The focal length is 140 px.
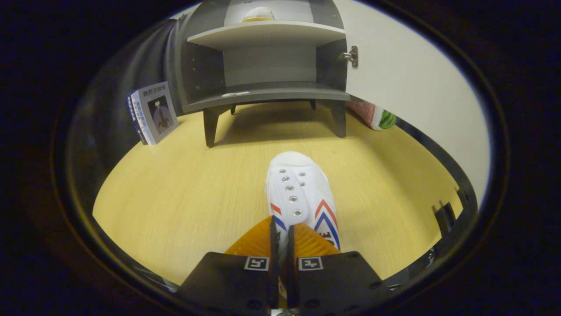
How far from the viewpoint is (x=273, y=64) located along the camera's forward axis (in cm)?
38.5

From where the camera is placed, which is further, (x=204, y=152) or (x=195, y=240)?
(x=204, y=152)

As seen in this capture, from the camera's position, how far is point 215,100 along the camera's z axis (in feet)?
0.740

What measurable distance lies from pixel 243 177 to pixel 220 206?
0.073 meters

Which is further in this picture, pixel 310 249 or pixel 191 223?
pixel 191 223

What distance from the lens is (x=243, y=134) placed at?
364 mm

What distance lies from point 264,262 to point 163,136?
57.4 cm

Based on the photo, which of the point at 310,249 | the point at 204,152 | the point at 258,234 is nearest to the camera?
the point at 310,249

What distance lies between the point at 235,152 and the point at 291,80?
0.365 metres

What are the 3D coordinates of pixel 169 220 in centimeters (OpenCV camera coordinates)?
(-19.1, 10.7, 16.2)

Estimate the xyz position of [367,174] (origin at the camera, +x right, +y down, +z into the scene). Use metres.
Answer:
(0.163, 0.024, 0.248)

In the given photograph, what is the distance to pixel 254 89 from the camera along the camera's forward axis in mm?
278

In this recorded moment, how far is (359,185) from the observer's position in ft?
0.742

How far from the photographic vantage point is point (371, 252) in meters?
0.131

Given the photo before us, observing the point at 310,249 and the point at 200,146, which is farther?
the point at 200,146

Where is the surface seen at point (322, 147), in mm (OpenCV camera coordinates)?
(87, -43, 316)

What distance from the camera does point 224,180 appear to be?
238 millimetres

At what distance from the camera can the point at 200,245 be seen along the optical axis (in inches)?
5.54

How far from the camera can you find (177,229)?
15.2 cm

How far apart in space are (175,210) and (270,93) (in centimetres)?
29.4

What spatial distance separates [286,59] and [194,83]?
335 mm

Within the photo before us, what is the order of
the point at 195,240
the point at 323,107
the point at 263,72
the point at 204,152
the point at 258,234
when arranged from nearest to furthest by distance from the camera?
the point at 258,234
the point at 195,240
the point at 204,152
the point at 263,72
the point at 323,107

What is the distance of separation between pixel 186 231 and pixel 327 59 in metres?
0.547
